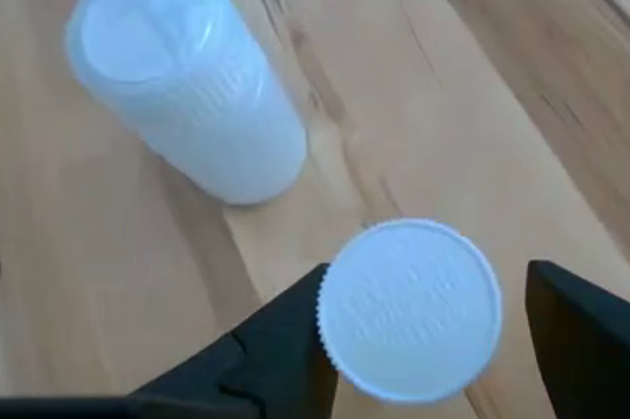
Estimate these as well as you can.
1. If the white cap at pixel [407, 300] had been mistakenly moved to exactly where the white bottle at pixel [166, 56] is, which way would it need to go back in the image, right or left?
Right
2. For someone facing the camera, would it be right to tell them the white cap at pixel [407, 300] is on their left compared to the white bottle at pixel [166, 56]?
Yes
